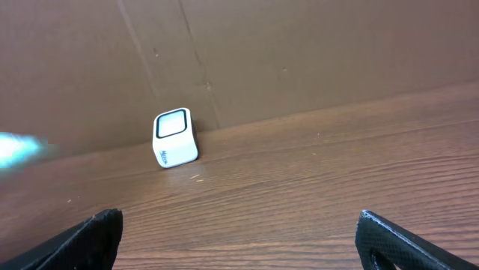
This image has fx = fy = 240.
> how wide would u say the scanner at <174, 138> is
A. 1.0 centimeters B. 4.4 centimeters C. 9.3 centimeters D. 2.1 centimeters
C. 9.3 centimeters
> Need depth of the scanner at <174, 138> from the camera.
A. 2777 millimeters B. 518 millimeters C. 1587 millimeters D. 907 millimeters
B. 518 millimeters
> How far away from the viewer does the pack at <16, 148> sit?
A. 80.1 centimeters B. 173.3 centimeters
A. 80.1 centimeters
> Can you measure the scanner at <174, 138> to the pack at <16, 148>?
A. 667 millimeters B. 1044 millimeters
A. 667 millimeters
